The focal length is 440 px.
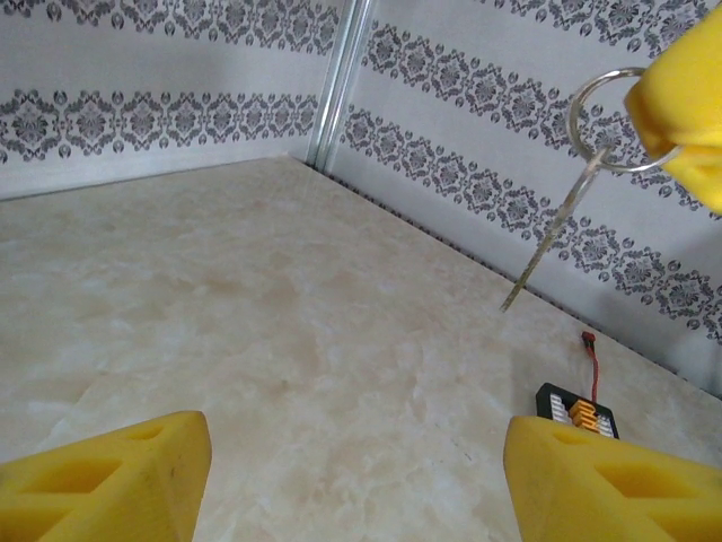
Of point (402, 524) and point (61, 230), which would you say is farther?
point (61, 230)

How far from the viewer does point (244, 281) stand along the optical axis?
445 mm

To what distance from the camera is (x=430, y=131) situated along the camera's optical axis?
0.698 meters

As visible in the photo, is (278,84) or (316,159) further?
(316,159)

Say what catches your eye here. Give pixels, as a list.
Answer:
- thin silver key (549,235)

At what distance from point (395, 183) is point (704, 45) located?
0.700 metres

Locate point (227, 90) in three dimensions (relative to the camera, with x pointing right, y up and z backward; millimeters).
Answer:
(-175, 243, -595)

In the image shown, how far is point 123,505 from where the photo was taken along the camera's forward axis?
0.063 metres

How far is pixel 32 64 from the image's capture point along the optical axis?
0.404m

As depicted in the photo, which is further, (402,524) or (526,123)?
(526,123)

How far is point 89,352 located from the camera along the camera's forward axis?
0.323 m

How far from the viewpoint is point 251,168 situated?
67.0cm

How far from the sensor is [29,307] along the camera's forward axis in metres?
0.340

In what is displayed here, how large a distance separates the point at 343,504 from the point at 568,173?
0.518 m

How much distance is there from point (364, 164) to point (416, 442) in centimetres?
55.0

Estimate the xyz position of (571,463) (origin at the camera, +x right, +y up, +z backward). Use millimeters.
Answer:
(35, -31, -70)

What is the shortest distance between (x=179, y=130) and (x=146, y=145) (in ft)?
0.162

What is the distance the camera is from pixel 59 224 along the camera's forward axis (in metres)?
0.432
